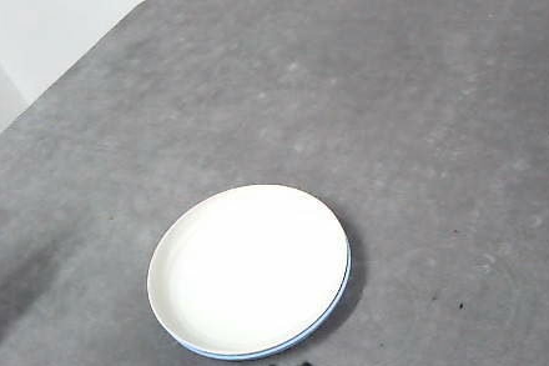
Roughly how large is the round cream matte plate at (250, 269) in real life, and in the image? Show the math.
Physical span ≈ 20.2 cm
Edge pixels: (157, 318), (341, 226)
Span in pixels = √((341 − 157)² + (318 − 226)²) = 206 px
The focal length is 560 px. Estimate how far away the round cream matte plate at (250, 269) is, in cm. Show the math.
Distance = focal length × physical span ÷ span in pixels = 560 × 20.2 ÷ 206 = 54.9 cm
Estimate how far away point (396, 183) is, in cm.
61.4
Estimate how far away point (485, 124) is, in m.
0.63
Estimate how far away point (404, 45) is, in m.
0.77
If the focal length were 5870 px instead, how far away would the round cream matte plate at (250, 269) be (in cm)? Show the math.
Distance = focal length × physical span ÷ span in pixels = 5870 × 20.2 ÷ 206 = 575.6 cm
